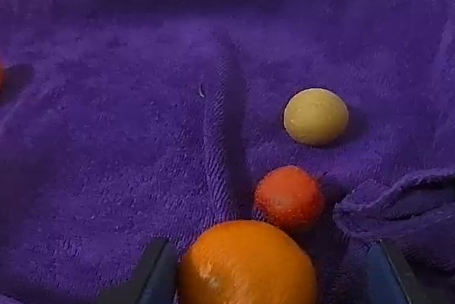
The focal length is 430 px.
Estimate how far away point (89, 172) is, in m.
0.178
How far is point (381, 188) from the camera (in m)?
0.145
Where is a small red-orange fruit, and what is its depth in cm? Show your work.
Position in the image: (289, 197)
Edge pixels: (262, 178), (317, 220)
Size in the image = √((317 - 262)² + (220 - 178)²) = 69 px
Physical size ≈ 2.3 cm
Distance from the camera = focal length · physical size / size in the image = 430 · 2.3 / 69 = 14.3 cm
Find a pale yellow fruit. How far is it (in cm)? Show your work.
Position in the image: (316, 117)
Edge pixels: (285, 108), (347, 126)
Size in the image = √((347 - 285)² + (126 - 108)²) = 65 px
Physical size ≈ 2.5 cm
Distance from the camera = focal length · physical size / size in the image = 430 · 2.5 / 65 = 16.5 cm
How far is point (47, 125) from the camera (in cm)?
20.2
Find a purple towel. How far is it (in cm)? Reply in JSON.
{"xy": [125, 82], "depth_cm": 21.9}
